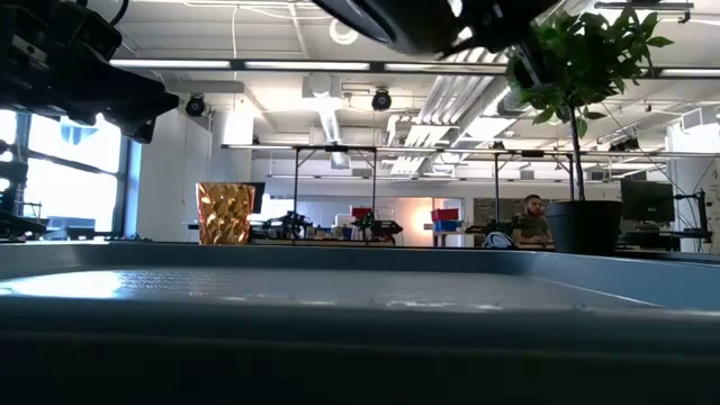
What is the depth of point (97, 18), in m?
0.374
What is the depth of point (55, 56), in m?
0.324
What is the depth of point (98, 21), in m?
0.376
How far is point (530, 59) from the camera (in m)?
0.375
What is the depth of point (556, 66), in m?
0.353
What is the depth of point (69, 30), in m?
0.353
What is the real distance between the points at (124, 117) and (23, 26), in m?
0.103
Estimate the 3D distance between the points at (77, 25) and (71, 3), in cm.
2.1
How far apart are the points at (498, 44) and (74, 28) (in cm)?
42.1
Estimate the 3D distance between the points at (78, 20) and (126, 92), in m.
0.093
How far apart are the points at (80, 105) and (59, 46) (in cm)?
5.2
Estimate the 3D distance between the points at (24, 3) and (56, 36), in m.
0.067
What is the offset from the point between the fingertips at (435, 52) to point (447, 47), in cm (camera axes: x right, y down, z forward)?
0.9, -0.1, -0.7
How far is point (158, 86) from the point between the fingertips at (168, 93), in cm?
1.6
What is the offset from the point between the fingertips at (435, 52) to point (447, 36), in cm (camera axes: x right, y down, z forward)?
0.8, -1.0, -1.1
